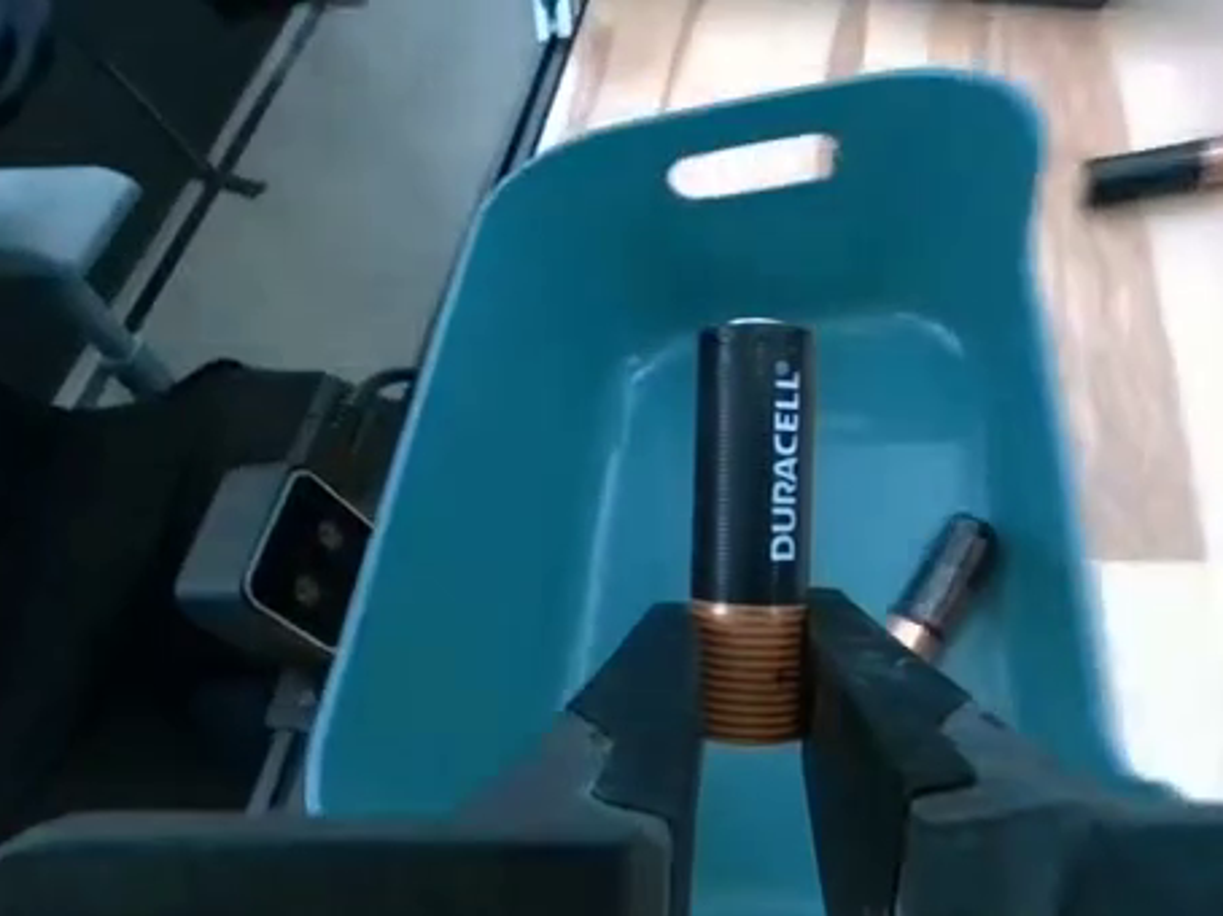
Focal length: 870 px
The span of the black-and-copper battery at (755, 351) along its longest direction is 0.05 m.
